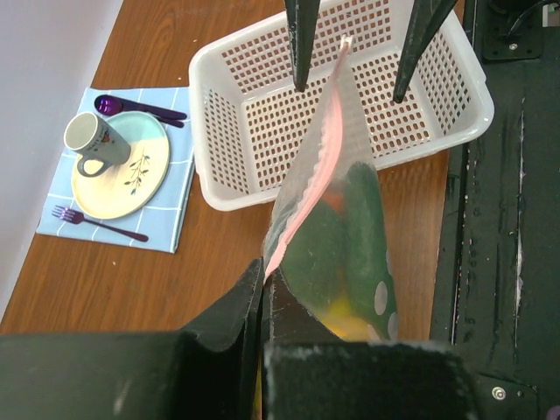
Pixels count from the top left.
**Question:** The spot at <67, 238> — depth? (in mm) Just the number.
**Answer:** 612

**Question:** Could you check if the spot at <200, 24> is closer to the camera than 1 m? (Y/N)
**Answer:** Y

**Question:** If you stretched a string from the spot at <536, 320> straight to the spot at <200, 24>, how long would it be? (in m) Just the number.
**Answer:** 0.727

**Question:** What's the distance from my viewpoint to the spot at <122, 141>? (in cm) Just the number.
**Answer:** 59.2

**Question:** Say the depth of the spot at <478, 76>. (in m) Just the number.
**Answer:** 0.368

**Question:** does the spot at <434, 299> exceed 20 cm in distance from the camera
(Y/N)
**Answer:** Y

